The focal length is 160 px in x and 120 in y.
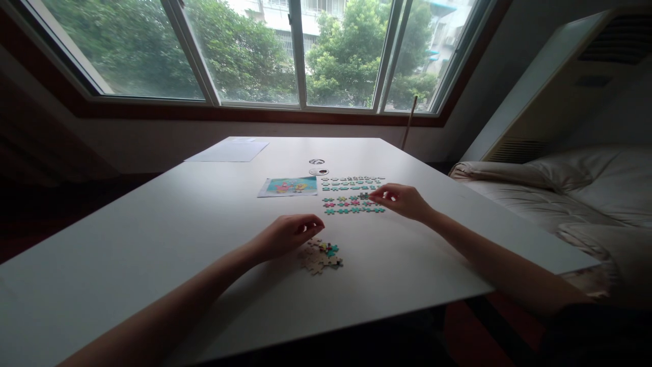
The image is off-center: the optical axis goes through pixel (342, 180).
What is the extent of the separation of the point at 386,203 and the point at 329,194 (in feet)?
0.580

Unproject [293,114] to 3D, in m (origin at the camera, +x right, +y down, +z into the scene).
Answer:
(-0.439, -0.786, 1.407)

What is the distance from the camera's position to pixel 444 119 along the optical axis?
1841mm

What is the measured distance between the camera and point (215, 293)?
0.181 m

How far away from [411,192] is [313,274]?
0.228 m

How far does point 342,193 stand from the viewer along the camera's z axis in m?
0.424

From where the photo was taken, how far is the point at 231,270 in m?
0.183

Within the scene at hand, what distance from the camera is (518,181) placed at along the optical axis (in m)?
1.281

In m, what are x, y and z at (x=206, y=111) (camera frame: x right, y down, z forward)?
(-1.114, -0.746, 1.278)

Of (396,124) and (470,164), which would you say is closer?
(470,164)

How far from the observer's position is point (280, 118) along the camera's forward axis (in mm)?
1438

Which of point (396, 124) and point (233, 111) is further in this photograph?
point (396, 124)

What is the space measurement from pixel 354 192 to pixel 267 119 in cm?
146.3

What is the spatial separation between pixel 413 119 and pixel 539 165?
1.251 meters

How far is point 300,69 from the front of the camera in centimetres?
123.0

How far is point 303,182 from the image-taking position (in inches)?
18.43

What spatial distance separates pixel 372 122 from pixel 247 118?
1.168 m

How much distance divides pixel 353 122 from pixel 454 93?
113.3 cm

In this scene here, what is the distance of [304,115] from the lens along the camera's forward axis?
1416 millimetres

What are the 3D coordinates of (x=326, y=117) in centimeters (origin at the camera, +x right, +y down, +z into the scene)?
(-15.0, -78.0, 147.1)
